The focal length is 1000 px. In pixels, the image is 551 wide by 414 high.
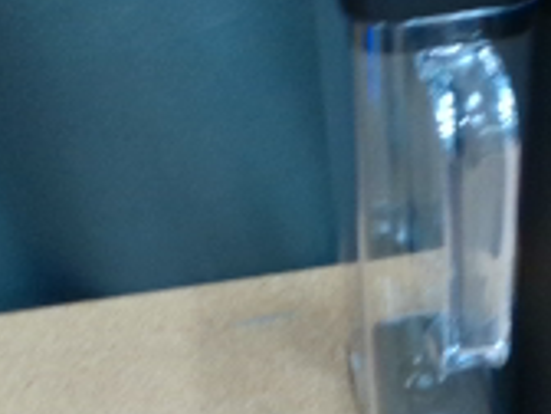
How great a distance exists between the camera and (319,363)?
2.088 feet

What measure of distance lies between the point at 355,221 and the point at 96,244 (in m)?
0.292

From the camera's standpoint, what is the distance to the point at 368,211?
0.430 meters

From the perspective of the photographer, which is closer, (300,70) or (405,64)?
(405,64)

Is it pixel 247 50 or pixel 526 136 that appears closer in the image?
pixel 526 136

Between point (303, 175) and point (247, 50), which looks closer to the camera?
point (247, 50)

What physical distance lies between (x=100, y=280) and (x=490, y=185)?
0.403m

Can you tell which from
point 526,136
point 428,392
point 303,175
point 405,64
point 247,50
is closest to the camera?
point 405,64

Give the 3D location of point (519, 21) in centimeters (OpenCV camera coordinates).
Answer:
(9.2, -7.0, 37.8)

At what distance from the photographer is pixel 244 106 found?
0.641 metres

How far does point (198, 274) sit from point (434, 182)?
1.127ft

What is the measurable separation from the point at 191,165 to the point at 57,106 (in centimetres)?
9.3

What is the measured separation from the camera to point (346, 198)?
47.9 cm

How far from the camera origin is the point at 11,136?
0.643m

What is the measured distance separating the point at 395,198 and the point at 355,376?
18.5cm

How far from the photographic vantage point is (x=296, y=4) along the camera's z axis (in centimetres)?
60.7

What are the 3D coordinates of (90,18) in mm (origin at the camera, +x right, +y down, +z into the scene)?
(-109, -111, 597)

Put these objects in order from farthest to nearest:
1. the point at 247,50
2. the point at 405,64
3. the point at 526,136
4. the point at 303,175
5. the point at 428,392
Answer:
the point at 303,175, the point at 247,50, the point at 428,392, the point at 526,136, the point at 405,64

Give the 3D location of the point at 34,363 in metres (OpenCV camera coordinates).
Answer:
(-0.158, 0.102, 0.662)

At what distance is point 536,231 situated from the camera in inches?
17.32

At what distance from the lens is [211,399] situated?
620 millimetres

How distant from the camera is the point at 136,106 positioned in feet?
2.076

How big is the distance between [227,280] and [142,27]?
0.654 ft
